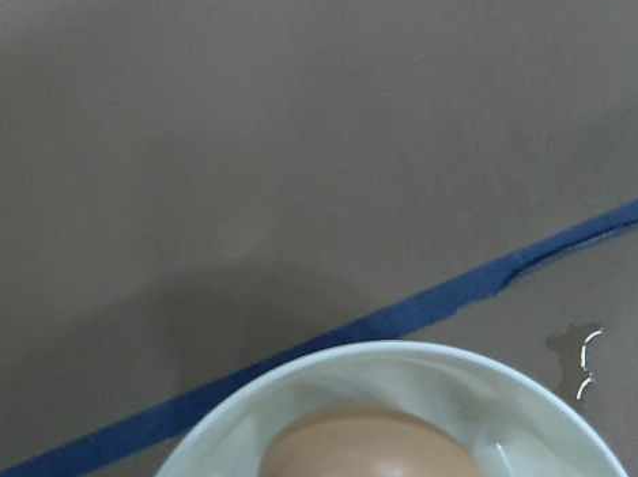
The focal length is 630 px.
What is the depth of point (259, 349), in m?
0.19
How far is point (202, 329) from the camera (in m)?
0.19
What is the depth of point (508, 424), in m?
0.18
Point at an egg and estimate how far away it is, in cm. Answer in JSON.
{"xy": [351, 464], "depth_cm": 14.6}
